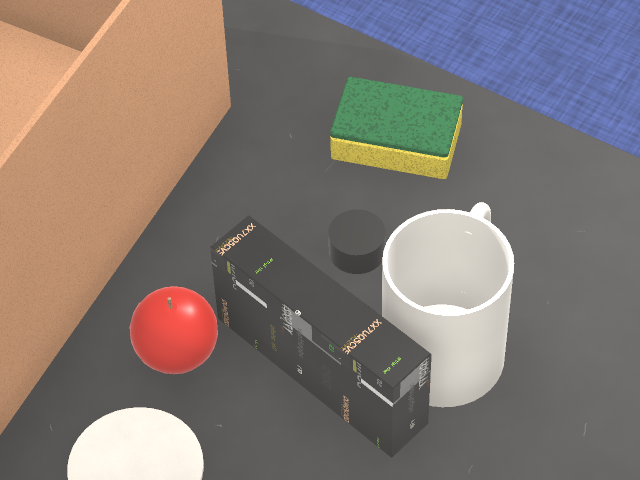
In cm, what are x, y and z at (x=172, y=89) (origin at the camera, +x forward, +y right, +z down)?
(137.3, -10.4, -10.6)

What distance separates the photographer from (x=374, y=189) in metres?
1.438

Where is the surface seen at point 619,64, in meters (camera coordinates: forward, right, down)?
(2.737, 0.421, -0.247)

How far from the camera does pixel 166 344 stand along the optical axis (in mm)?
1305

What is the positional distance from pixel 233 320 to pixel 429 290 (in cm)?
13.8

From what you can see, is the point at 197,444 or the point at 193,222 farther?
the point at 193,222

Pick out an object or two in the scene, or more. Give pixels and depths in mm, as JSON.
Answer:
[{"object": "box", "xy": [322, 335], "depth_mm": 1260}, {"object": "sponge", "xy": [396, 127], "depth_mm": 1431}]

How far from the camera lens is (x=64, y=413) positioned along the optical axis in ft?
4.357

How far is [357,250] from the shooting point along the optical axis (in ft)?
4.517

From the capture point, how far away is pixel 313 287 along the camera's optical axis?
1.280m

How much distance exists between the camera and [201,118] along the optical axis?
1.443m

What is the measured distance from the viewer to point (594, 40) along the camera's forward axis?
2.765 metres

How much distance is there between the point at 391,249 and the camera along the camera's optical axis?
1278 millimetres

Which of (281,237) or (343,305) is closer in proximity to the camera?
(343,305)

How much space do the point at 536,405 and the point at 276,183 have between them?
265 millimetres

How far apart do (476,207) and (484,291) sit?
6.5 cm

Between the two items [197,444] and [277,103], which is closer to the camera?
[197,444]

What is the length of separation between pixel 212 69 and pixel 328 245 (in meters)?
0.156
